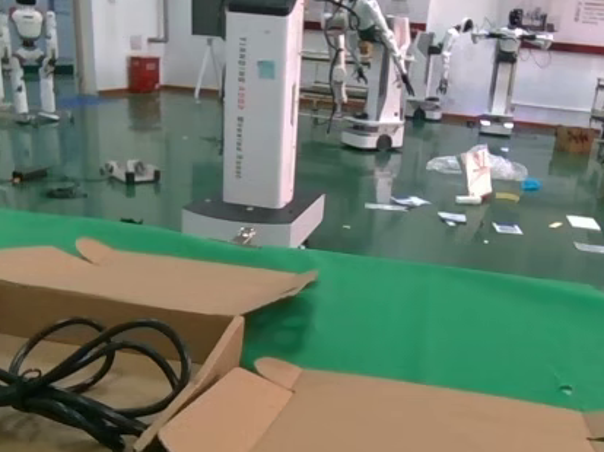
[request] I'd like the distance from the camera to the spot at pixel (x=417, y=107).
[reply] About 698 centimeters from the camera.
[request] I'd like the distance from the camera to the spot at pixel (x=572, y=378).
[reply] About 51 centimeters from the camera.
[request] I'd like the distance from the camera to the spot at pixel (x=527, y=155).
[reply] About 586 centimeters from the camera.
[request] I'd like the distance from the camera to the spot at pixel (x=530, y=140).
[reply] About 663 centimeters from the camera.
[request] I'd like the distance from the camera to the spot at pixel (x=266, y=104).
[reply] About 255 centimeters from the camera.
